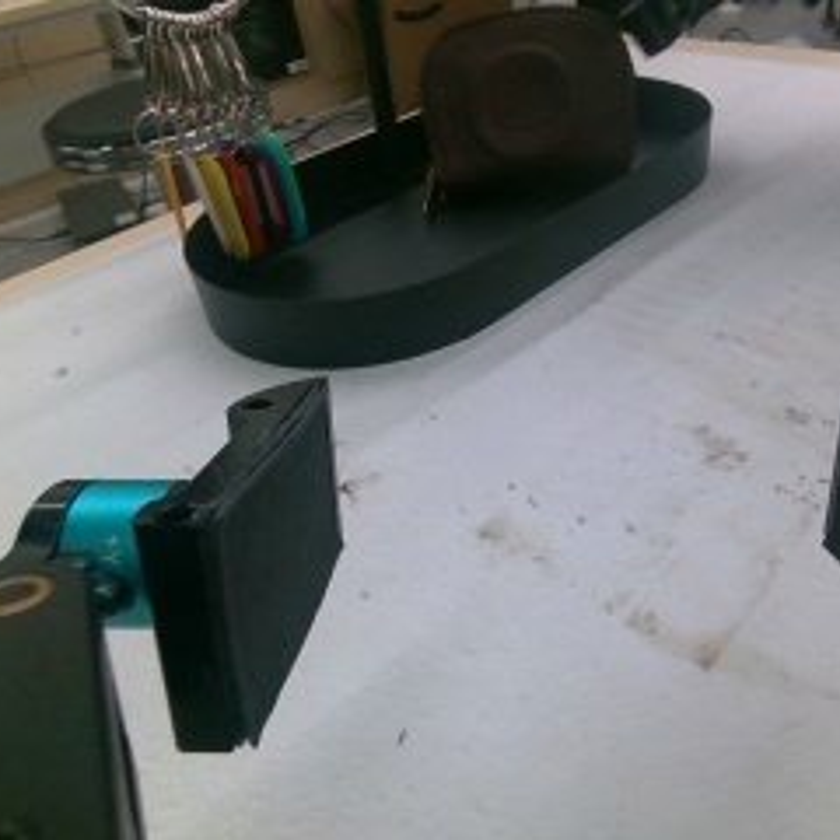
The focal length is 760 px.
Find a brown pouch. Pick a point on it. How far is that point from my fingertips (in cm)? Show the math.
Where the fingertips would meet: at (583, 470), depth ≈ 11.4 cm
Brown pouch: at (526, 78), depth ≈ 36.0 cm
Ahead = object depth − fingertip depth = 36.0 − 11.4 = 24.6 cm
Right of the fingertips ≈ -0.6 cm
Down from the fingertips ≈ -17.0 cm
Straight-line distance = √(ahead² + right² + down²) = √(24.6² + (-0.6)² + (-17.0)²) = 29.9 cm
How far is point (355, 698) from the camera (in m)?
0.181
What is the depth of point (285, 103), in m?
2.554
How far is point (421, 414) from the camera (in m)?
0.265
